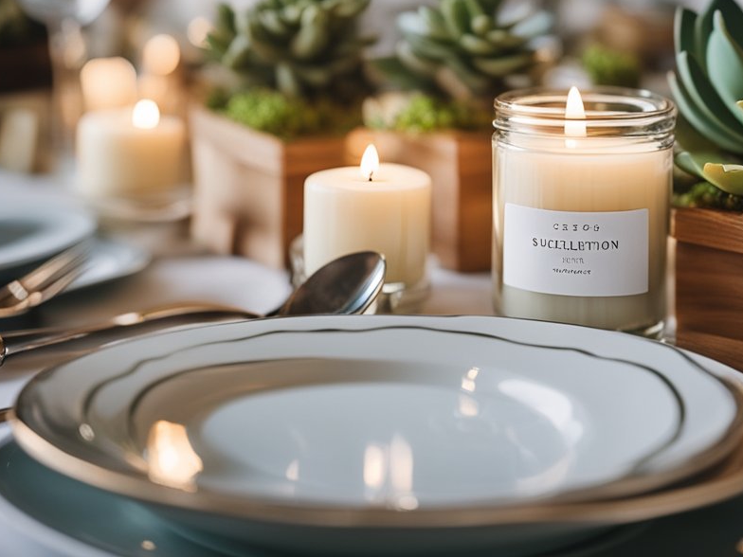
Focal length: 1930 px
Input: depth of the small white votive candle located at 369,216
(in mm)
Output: 855 mm
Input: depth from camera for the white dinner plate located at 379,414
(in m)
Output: 0.706 m
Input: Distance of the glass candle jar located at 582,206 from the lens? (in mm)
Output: 800 mm
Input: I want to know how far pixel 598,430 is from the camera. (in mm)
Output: 684 mm
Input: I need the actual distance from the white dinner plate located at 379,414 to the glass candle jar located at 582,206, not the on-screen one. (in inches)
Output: 5.6 in
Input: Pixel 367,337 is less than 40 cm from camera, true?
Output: no
